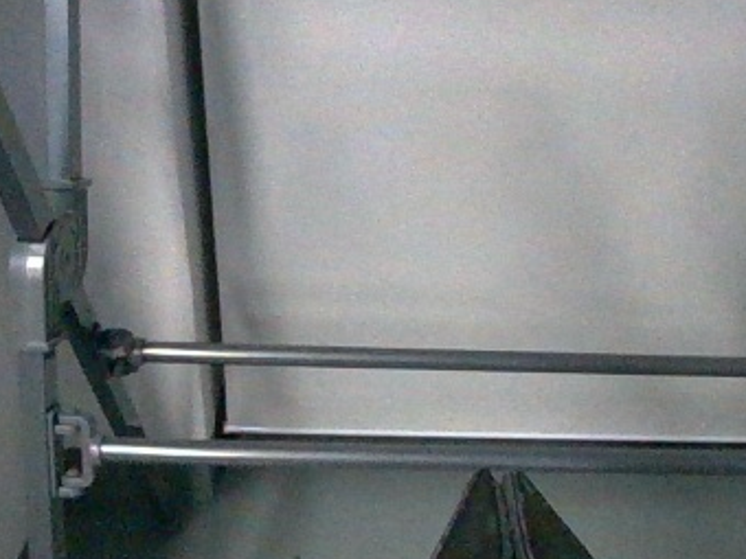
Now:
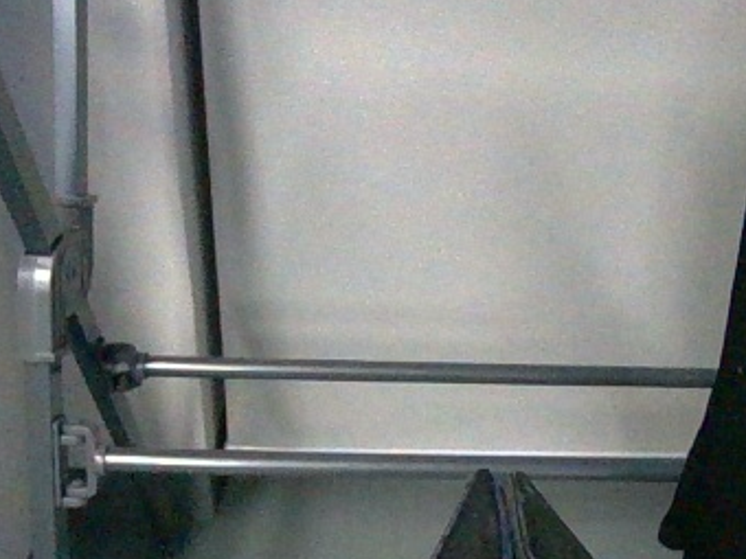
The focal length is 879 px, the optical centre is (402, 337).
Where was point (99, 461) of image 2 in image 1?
[95, 451]
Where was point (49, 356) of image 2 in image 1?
[43, 345]
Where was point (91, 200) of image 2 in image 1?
[84, 184]
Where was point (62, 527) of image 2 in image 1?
[58, 517]
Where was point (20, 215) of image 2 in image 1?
[12, 202]
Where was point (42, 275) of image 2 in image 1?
[35, 262]
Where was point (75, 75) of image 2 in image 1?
[69, 56]
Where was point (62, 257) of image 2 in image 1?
[56, 243]
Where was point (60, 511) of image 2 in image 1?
[56, 502]
